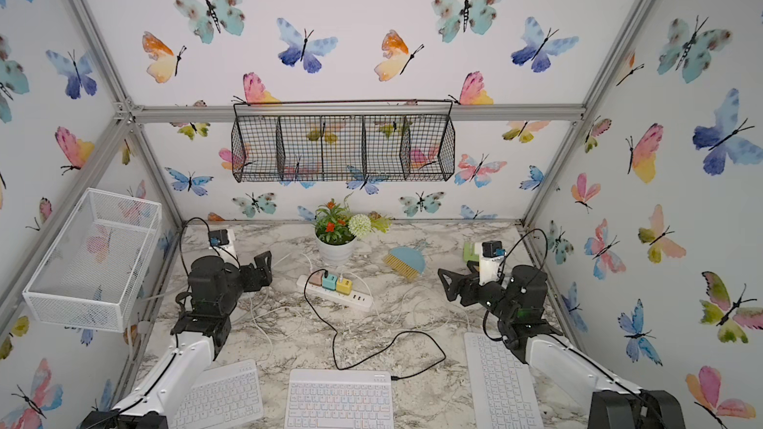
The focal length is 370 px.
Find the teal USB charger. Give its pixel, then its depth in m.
(329, 282), 1.002 m
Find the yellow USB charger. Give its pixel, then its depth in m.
(344, 286), 0.993 m
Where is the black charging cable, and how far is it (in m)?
(443, 351), 0.941 m
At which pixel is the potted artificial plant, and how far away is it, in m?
(336, 231), 1.006 m
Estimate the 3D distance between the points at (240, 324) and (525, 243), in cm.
93.8
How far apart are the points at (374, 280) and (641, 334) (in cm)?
63.4
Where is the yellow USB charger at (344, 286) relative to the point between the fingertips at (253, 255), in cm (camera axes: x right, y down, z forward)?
21.4, 8.4, 14.3
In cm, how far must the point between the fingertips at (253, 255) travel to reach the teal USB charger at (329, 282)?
24.2
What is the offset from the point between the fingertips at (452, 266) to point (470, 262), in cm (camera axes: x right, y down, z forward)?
4.4, -0.8, 0.8
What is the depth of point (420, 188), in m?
1.185
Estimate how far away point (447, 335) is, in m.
0.974
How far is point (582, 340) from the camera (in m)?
1.014
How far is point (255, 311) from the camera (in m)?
1.016
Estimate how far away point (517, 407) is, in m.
0.850
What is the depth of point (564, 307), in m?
1.083
